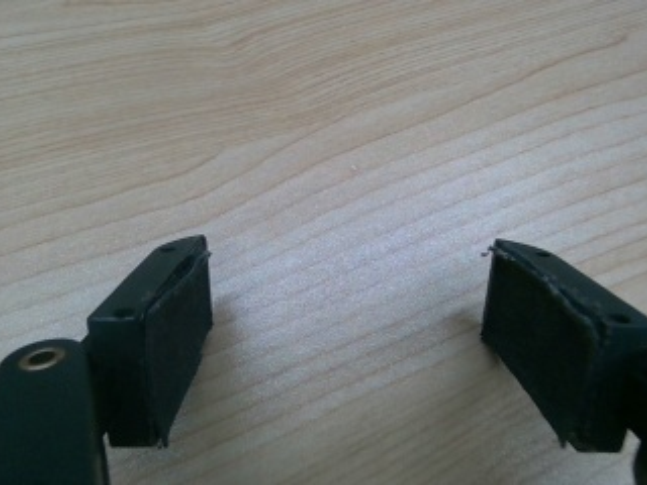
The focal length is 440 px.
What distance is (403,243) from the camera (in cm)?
11.8

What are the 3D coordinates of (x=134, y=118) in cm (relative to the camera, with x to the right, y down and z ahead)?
(-6.0, -4.0, 13.7)

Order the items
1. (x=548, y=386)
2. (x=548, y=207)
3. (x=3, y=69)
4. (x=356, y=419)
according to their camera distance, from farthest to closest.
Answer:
(x=3, y=69) → (x=548, y=207) → (x=356, y=419) → (x=548, y=386)

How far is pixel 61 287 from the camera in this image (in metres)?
0.108

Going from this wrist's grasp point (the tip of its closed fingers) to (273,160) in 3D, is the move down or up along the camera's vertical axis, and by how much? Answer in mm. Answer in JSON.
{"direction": "up", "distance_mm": 32}

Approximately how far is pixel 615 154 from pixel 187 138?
0.132 meters

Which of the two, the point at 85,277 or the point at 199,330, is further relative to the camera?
the point at 85,277

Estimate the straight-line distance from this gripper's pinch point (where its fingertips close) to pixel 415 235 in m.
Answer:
0.022

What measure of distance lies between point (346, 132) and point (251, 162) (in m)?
0.031

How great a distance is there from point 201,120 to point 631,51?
155 millimetres

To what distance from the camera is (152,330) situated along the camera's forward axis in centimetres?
6.4

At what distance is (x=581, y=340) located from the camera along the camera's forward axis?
67 mm

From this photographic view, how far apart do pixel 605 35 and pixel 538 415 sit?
145 mm

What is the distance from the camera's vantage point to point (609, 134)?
0.141 meters

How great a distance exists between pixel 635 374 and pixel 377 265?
0.199 feet

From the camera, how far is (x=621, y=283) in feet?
0.376

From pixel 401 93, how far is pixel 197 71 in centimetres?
7.0

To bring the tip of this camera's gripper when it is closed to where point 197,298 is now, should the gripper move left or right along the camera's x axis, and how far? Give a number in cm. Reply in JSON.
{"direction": "left", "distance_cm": 2.9}

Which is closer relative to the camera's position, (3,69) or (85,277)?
(85,277)

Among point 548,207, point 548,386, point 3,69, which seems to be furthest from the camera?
point 3,69

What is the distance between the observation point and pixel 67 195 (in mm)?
122

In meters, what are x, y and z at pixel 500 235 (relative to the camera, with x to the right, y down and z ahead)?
(0.048, -0.002, 0.120)

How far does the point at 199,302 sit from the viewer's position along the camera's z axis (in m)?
0.083

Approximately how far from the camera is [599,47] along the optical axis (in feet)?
0.532

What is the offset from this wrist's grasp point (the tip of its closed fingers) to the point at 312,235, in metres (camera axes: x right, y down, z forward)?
(-0.009, -0.009, 0.004)

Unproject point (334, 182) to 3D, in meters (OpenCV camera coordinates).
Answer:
(0.003, -0.017, 0.127)
